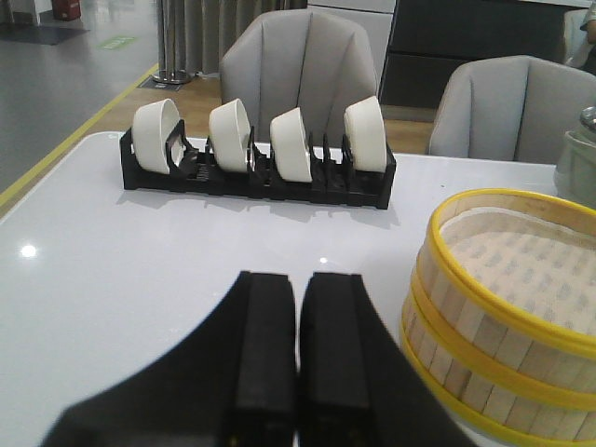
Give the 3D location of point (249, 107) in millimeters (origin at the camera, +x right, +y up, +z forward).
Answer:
(-161, 309, 1482)

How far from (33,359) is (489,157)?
3.215 feet

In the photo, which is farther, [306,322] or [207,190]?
[207,190]

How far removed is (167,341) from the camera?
1.454ft

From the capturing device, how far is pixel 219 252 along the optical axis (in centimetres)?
57.4

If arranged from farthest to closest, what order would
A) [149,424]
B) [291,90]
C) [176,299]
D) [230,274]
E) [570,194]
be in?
[291,90]
[570,194]
[230,274]
[176,299]
[149,424]

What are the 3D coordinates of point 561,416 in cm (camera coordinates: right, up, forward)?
(20.3, -16.5, 35.5)

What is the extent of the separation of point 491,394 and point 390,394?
1.149 feet

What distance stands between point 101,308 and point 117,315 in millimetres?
21

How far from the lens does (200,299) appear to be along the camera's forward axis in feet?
1.633

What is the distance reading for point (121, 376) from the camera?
0.404 meters

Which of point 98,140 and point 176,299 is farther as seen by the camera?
point 98,140

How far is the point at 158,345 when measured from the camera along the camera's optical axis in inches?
17.27

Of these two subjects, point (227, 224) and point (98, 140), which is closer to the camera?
point (227, 224)

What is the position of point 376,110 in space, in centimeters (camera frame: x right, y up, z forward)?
(11.5, 13.7, 67.6)

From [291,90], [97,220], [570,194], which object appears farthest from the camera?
[291,90]

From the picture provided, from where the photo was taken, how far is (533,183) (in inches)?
33.18

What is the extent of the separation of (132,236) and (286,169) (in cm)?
23.4

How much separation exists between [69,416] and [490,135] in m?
1.122

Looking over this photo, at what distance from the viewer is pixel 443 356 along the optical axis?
1.297 feet

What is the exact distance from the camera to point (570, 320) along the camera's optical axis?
1.254ft

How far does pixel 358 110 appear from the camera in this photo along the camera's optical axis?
0.687m

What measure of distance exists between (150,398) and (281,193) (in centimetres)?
63.0
